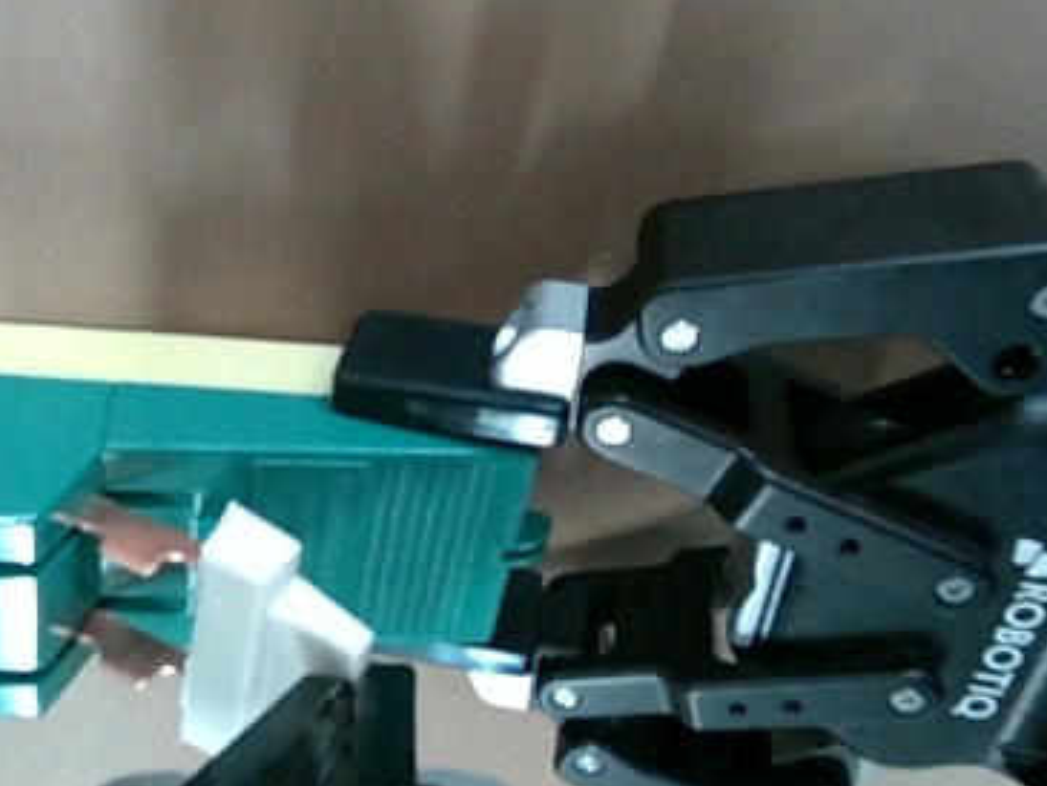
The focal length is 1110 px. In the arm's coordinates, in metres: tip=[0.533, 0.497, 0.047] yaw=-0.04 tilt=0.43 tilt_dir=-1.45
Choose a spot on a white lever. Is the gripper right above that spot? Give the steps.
White lever: at (259, 623)
Where the gripper would land: (333, 620)
Offset right in the picture ≈ -0.010 m
Offset up in the picture ≈ 0.025 m
Picture right, in the arm's axes = (cos(yaw), sin(yaw)) = (cos(-0.04), sin(-0.04)) = (0.999, -0.040)
Picture up, in the arm's axes = (-sin(yaw), cos(yaw)) = (0.040, 0.999)
Move = offset right · picture right + offset up · picture up = -0.010 · (0.999, -0.040) + 0.025 · (0.040, 0.999) = (-0.009, 0.025) m
Goal = tip + move = (0.533, 0.497) + (-0.009, 0.025) = (0.524, 0.522) m
Length of the move = √((-0.009)² + 0.025²) = 0.027 m
Lined up (within 0.02 m)? 0.027 ≥ 0.02, so no
